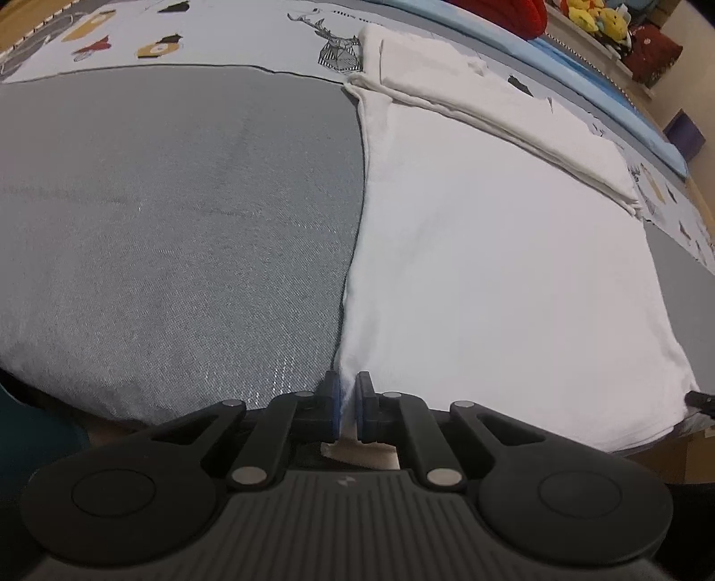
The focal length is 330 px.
Q: How far is the spot at (x=326, y=227) from the spot at (x=325, y=302) (inches)? Number only.
A: 2.1
Q: Kindly provide the distance between the spot at (x=185, y=258) and the spot at (x=357, y=71). Measure in inches. Number only.
A: 11.4
Q: camera to the spot at (x=326, y=227) distance pls
Measure in inches. Number only.
A: 8.5
Q: Camera-to-spot at (x=401, y=317) range (inches)? Number only.
A: 7.9
